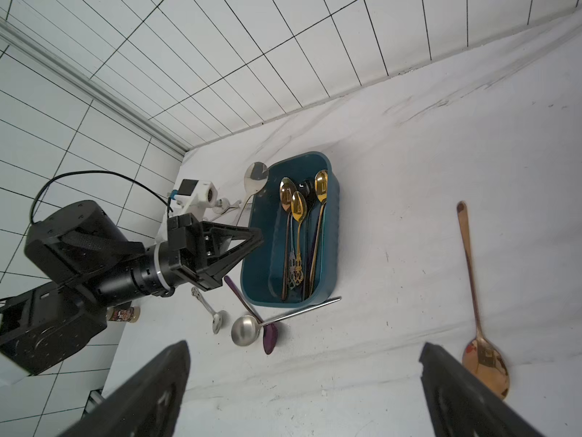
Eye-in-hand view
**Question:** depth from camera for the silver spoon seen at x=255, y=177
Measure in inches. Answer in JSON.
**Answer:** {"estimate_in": 16.3}

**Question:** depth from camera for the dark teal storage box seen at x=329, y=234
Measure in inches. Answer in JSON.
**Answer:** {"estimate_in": 14.2}

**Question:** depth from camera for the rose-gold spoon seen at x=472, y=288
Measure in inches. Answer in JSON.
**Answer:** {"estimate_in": 11.4}

